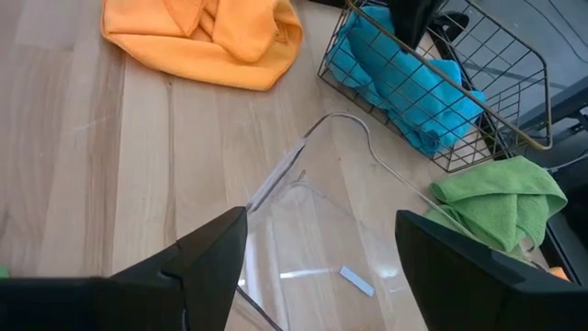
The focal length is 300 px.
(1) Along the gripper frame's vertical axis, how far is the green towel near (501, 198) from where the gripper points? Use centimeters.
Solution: Down: 10.6cm.
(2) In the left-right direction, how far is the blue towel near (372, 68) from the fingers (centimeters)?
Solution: Right: 8.7cm.
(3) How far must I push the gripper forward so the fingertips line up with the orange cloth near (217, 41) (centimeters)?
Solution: 28.4cm.
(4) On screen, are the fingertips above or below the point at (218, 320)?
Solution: Above.
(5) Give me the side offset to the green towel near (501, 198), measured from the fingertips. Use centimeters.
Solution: Right: 23.9cm.
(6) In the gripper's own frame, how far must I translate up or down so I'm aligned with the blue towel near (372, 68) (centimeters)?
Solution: Up: 4.0cm.
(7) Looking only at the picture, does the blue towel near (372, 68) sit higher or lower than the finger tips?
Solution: Higher.
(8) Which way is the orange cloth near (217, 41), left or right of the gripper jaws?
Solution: Left.
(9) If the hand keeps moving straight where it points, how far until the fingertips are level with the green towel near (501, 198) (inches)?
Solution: 8.9in.
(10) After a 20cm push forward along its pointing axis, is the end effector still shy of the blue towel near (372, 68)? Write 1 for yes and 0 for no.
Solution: 1
